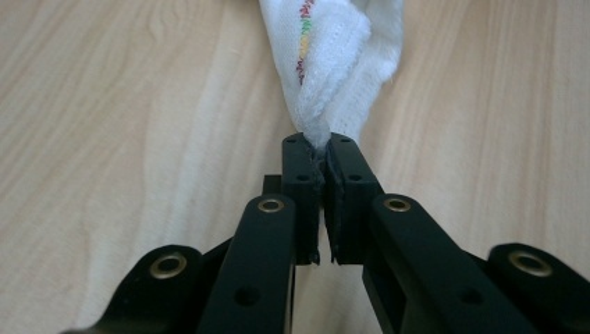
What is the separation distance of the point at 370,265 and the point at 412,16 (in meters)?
0.141

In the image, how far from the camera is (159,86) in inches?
5.67

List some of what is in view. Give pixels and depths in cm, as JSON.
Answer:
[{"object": "cloth", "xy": [334, 63], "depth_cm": 11.7}]

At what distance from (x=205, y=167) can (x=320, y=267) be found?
6.3cm

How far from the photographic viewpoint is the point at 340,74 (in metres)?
0.117

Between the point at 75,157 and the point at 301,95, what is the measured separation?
101mm

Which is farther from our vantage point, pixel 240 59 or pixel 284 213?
pixel 240 59

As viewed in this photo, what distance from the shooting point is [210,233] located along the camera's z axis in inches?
4.66

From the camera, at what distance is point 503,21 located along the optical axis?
0.526 ft

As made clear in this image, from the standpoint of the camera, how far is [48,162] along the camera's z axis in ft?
0.425

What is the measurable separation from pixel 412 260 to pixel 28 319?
0.132m

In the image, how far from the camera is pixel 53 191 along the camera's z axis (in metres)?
0.125

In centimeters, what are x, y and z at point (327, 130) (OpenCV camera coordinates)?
(1.2, -1.4, 11.1)

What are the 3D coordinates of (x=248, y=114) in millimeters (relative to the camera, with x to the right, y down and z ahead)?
(-21, -24, 138)

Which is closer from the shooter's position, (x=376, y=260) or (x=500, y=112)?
(x=376, y=260)

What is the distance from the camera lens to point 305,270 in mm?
113

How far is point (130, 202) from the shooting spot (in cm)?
12.3

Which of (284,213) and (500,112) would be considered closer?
(284,213)
